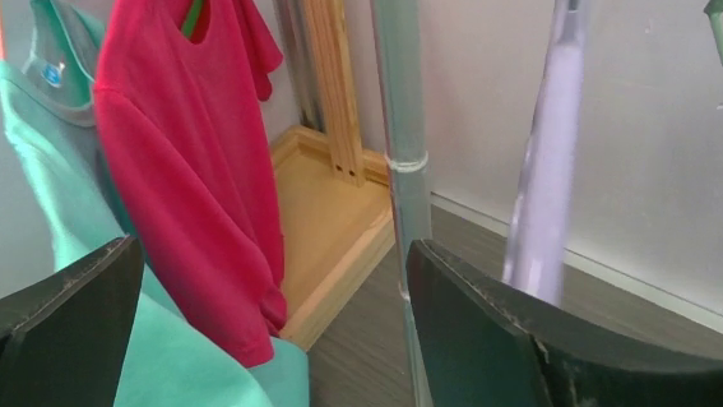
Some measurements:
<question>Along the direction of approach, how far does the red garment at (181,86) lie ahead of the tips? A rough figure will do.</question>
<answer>Approximately 24 centimeters</answer>
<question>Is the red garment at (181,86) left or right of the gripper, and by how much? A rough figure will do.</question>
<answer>7 centimeters left</answer>
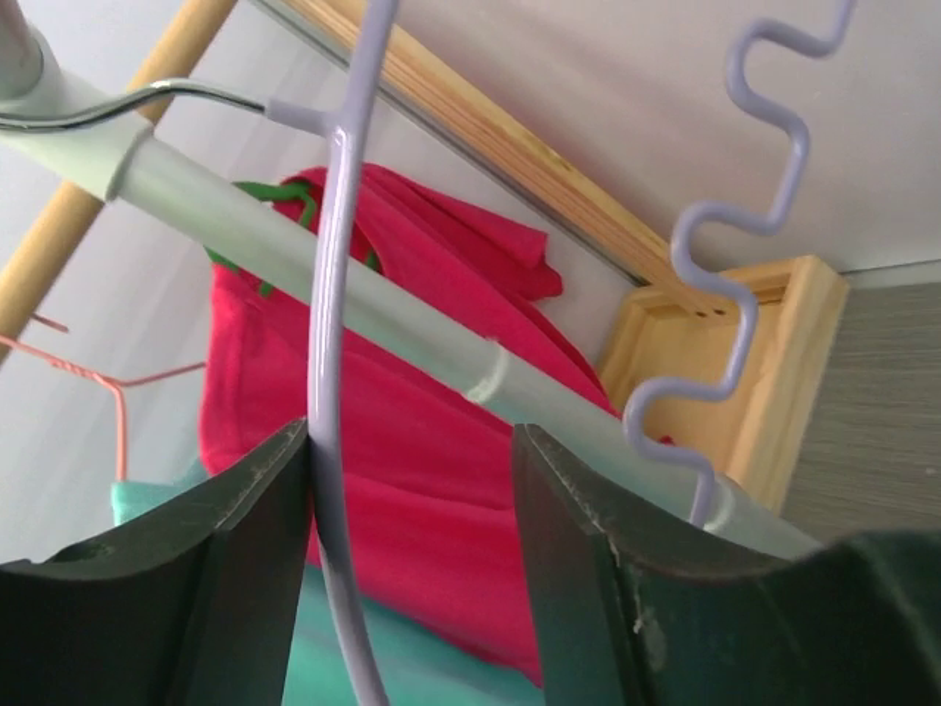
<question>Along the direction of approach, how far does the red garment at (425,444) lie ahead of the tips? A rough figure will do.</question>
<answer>Approximately 14 centimeters</answer>
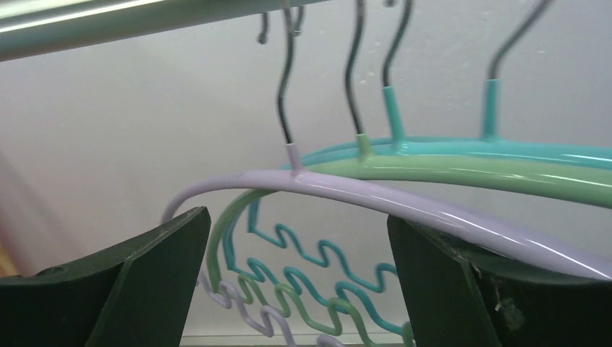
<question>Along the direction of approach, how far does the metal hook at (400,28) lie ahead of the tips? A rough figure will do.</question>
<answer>Approximately 30 centimeters</answer>
